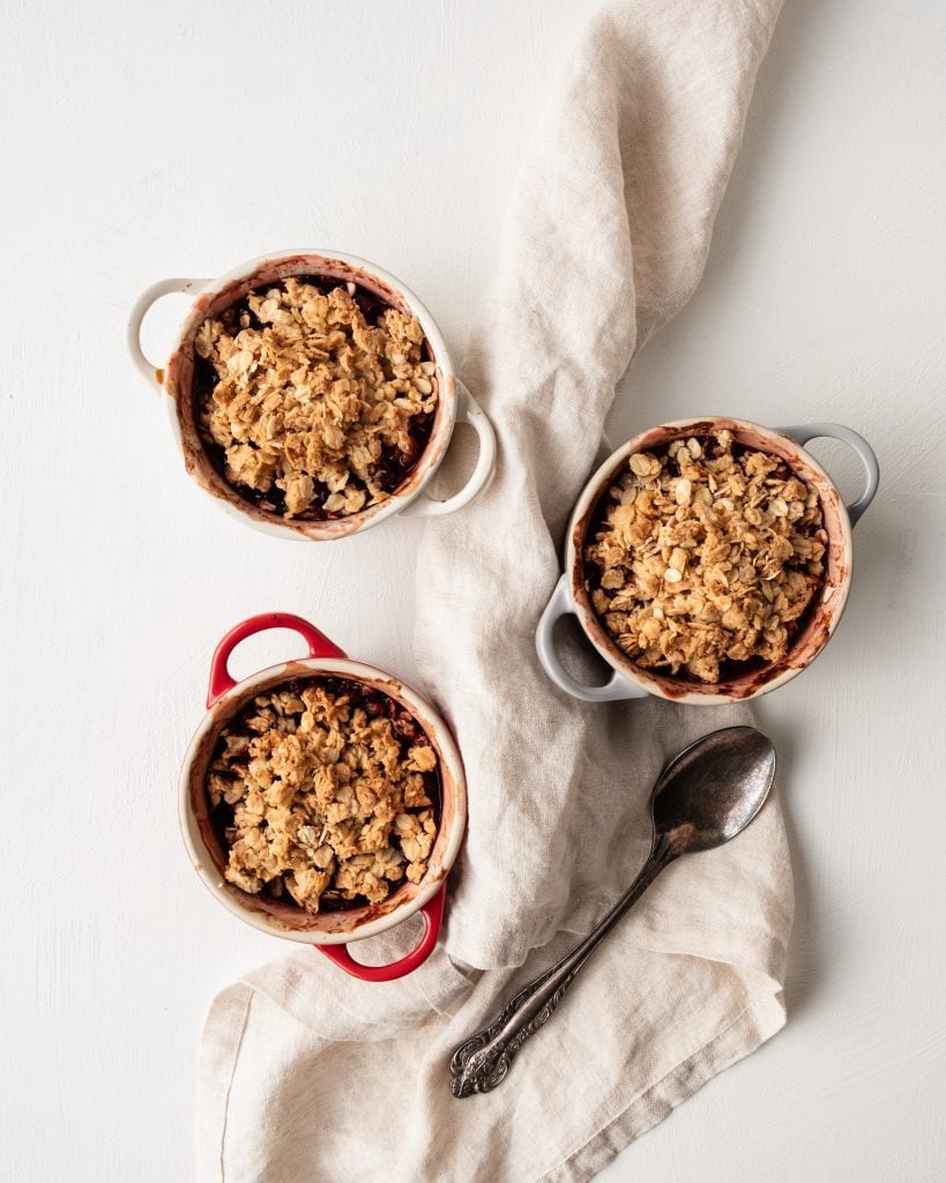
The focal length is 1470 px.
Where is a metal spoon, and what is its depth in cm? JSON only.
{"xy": [682, 827], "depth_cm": 56.2}
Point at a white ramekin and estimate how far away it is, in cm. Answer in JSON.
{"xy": [380, 289], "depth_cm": 51.0}
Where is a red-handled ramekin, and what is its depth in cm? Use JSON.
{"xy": [290, 915], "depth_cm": 51.8}
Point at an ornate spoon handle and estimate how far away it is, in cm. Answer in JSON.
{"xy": [541, 997], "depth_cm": 55.9}
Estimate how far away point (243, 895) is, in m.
0.516
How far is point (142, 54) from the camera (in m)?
0.562
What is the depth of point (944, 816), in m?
0.582
